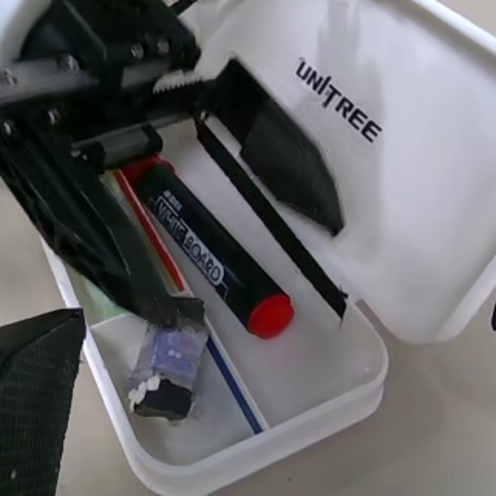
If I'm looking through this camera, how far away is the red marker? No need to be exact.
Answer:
About 22 centimetres
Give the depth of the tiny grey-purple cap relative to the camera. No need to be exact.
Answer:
About 18 centimetres
